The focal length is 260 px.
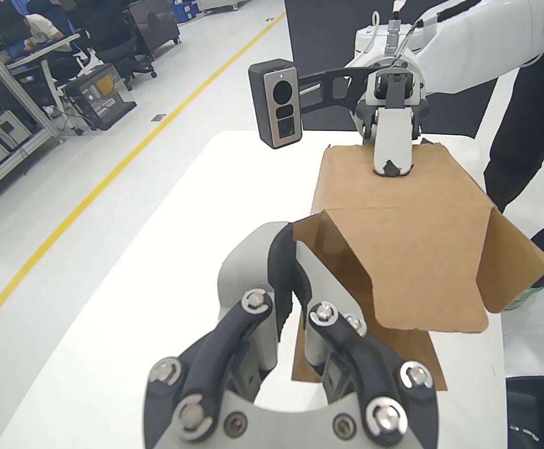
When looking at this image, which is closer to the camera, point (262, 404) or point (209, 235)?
point (262, 404)

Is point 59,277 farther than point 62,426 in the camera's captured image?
Yes

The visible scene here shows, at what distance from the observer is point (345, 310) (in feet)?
0.30

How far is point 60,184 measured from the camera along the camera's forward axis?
2090 mm

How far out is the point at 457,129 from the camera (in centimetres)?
99.0

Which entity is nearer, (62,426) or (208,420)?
(208,420)

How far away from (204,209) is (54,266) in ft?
5.02

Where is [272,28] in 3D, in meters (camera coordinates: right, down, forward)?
(0.005, -2.710, 3.653)

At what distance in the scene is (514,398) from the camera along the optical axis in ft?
1.62

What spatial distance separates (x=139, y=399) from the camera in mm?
313

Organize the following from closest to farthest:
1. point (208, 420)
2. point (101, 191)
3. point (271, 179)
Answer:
1. point (208, 420)
2. point (271, 179)
3. point (101, 191)

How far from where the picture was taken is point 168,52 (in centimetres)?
390.5

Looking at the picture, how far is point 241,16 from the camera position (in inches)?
174.89

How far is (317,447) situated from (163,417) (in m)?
0.04

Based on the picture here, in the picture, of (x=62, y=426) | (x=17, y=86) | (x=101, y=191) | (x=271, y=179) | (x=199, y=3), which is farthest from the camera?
(x=199, y=3)

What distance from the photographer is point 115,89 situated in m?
2.67

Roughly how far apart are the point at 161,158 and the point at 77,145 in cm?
114.2

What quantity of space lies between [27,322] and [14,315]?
0.14m

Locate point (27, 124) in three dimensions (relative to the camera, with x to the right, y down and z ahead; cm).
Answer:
(-230.5, -94.7, 245.6)

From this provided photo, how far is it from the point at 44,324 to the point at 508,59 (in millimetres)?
1854

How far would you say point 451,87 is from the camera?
0.957 ft

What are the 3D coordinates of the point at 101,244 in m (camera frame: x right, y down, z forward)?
(-0.998, 0.118, 1.523)

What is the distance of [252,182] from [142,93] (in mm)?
3171
